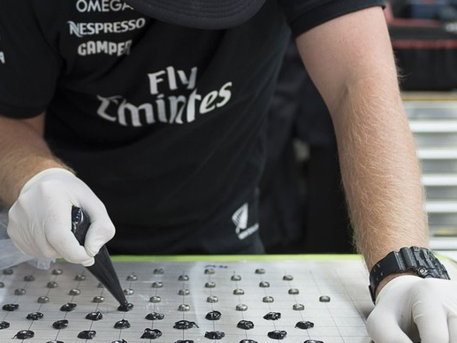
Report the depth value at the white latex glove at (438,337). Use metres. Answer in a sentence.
The camera is separated from the white latex glove at (438,337) by 1.19 m.
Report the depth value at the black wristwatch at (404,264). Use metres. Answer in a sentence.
The camera is separated from the black wristwatch at (404,264) by 1.31 m.
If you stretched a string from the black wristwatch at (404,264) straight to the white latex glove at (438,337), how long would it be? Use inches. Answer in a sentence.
The black wristwatch at (404,264) and the white latex glove at (438,337) sit about 5 in from each other.
